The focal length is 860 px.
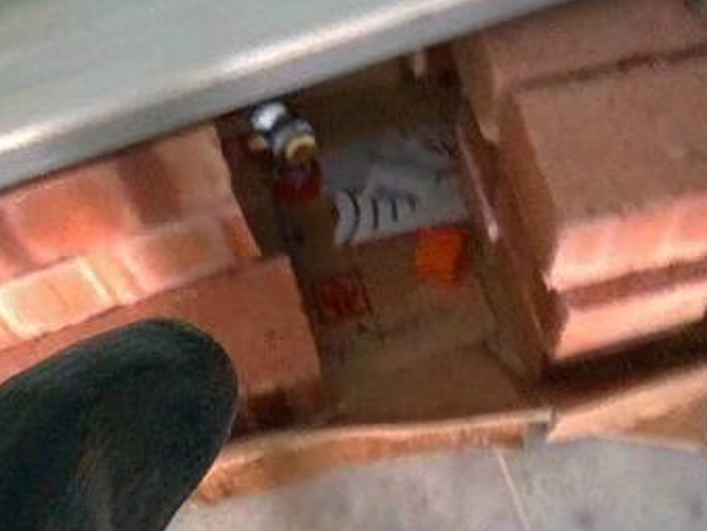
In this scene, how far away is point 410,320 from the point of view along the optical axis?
0.64 metres

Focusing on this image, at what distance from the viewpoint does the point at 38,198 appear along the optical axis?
0.48 m

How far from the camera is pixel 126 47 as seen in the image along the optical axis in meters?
0.44

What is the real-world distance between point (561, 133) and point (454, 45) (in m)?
0.12

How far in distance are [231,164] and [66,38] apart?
121 mm

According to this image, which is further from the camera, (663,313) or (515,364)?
(515,364)

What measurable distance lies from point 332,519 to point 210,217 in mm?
220

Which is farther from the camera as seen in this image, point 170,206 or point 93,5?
point 170,206

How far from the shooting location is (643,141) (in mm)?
448

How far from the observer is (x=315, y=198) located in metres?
0.70

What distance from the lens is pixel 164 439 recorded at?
0.09 meters

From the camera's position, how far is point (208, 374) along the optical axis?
9.7 cm

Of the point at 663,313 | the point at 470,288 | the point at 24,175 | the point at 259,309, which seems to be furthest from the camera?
the point at 470,288

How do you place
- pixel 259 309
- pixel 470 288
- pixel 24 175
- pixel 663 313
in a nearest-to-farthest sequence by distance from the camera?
pixel 24 175, pixel 663 313, pixel 259 309, pixel 470 288

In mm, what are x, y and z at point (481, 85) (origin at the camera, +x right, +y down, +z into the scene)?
(77, -108, 521)

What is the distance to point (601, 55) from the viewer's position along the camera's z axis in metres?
0.48

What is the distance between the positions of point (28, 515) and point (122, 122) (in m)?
0.39

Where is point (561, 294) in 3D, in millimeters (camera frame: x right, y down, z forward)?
(119, 17, 488)

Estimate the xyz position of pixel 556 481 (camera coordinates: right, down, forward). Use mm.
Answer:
(141, 150, 579)

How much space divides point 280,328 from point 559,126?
224mm

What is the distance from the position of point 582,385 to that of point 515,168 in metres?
0.15

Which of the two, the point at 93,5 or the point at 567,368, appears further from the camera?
the point at 567,368

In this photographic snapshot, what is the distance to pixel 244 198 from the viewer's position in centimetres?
58.4
